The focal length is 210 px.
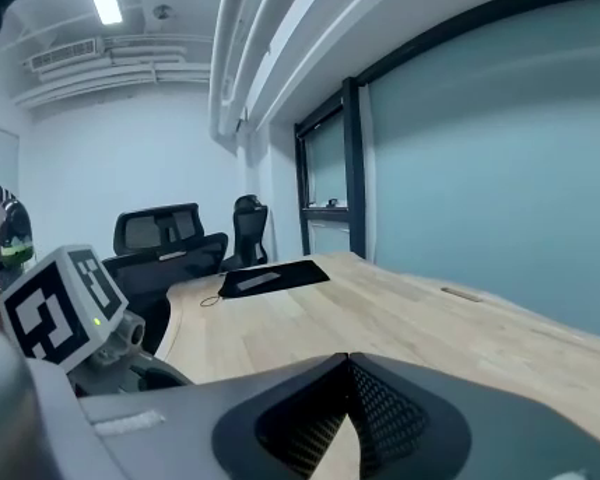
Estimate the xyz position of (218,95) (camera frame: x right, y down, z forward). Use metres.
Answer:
(-0.889, -1.454, 1.995)

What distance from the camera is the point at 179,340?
0.440 m

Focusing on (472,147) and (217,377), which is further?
(472,147)

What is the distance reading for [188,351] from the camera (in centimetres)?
39.6

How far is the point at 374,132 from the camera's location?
120.9 centimetres

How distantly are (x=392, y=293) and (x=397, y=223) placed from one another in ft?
2.341

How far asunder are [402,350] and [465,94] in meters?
1.007

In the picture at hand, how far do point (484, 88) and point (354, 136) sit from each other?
82.1cm

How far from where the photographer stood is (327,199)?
195.6 centimetres

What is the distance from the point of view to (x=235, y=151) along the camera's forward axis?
11.257 ft

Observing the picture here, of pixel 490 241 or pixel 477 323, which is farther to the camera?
pixel 490 241

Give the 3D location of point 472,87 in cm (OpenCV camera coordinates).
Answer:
(65.5, -65.6, 58.3)

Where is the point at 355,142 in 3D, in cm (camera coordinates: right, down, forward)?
(33.8, -64.3, 128.4)

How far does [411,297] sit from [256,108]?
248.0 centimetres

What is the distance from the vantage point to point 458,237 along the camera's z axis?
76.9 centimetres

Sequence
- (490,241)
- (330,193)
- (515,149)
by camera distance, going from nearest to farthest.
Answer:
(515,149) < (490,241) < (330,193)

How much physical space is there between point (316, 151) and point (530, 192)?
1.837 meters

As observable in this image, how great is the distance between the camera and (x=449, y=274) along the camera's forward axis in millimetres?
825

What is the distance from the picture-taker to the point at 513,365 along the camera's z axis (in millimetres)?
186

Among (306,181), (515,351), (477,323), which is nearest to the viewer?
(515,351)

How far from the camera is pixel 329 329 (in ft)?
1.348

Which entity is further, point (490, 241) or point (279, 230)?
point (279, 230)

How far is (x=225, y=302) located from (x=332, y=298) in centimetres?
30.9
